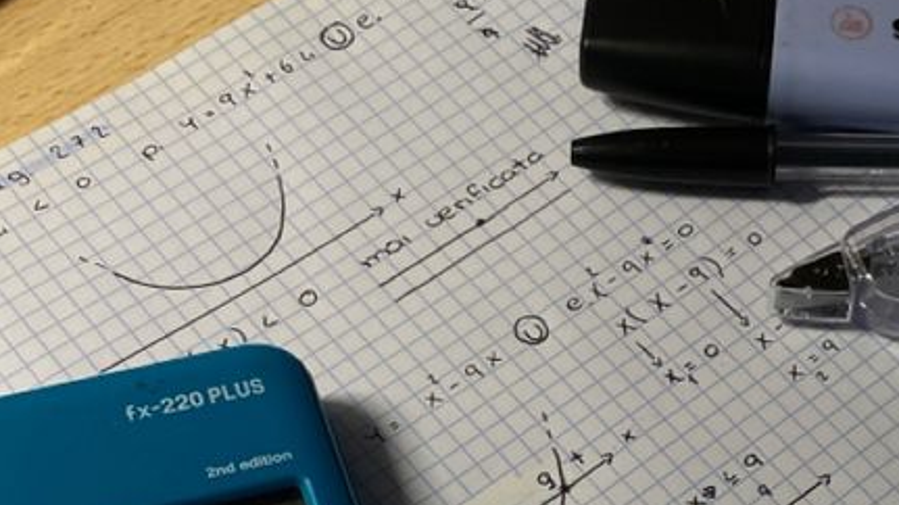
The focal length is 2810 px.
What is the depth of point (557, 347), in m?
0.384
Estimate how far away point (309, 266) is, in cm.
38.8
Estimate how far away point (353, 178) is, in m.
0.394
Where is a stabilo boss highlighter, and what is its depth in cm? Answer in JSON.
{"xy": [887, 55], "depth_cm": 38.7}
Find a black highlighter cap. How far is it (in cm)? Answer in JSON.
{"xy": [681, 38], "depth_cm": 39.1}
